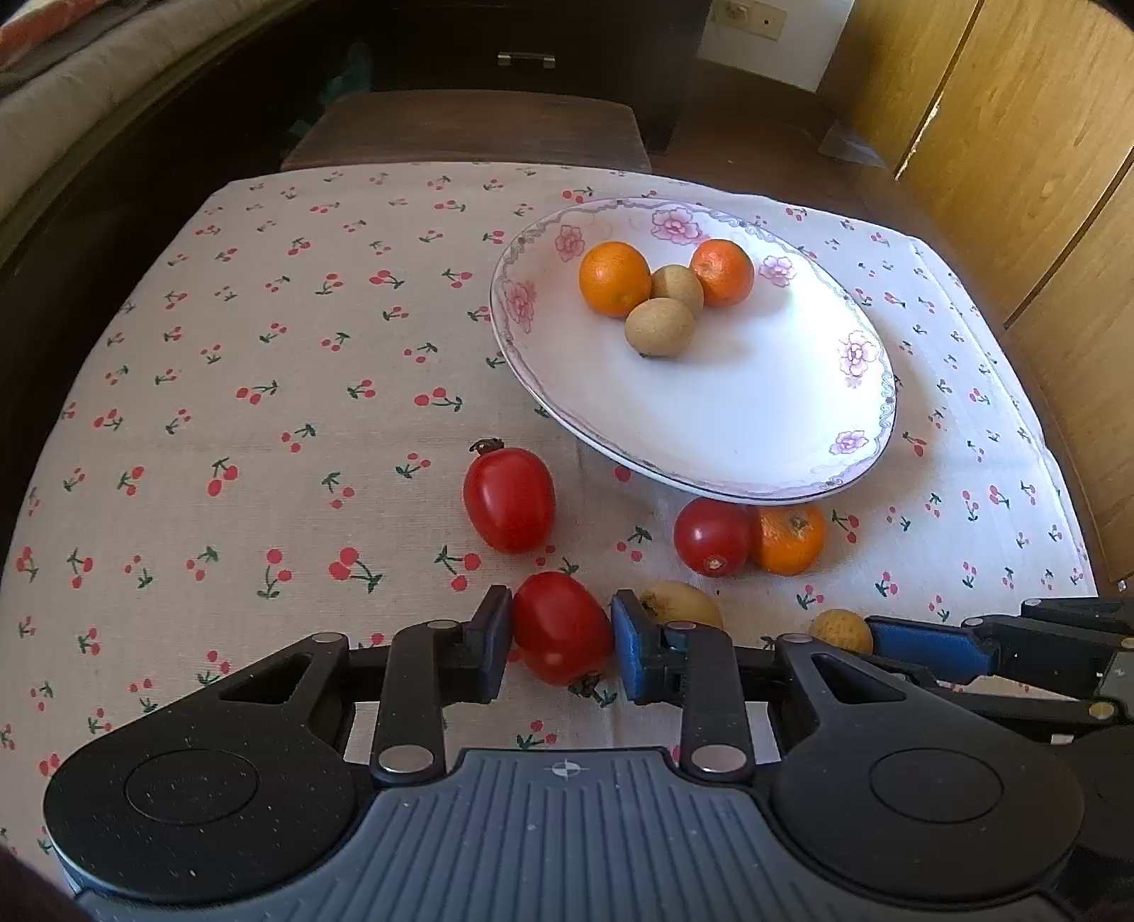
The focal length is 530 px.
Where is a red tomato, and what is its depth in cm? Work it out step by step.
Position in the image: (509, 491)
Opposite edges: (504, 552), (513, 448)
Size in the image = √((513 - 504)² + (552 - 448)²) = 104 px
Physical size ≈ 3.4 cm
Distance = focal length × physical size / size in the image = 530 × 3.4 / 104 = 17.3 cm
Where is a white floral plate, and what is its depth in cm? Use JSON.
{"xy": [777, 405], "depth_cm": 22.6}
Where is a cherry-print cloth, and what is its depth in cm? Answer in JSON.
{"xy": [254, 462], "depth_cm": 18.2}
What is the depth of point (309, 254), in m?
0.250
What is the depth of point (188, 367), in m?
0.199
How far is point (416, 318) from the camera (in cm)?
23.4
